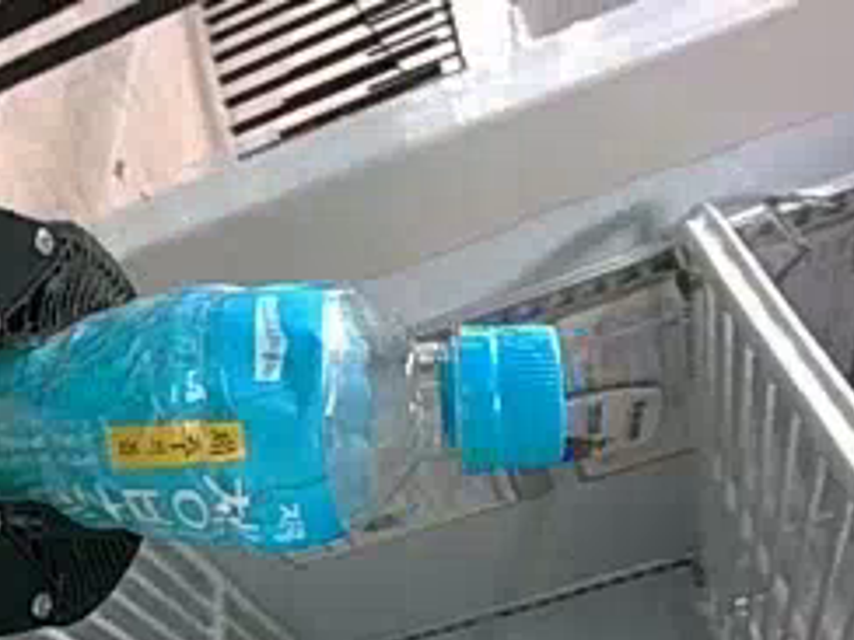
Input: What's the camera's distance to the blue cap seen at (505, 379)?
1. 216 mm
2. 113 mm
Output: 2
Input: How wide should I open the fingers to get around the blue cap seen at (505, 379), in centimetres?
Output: 1.8 cm.
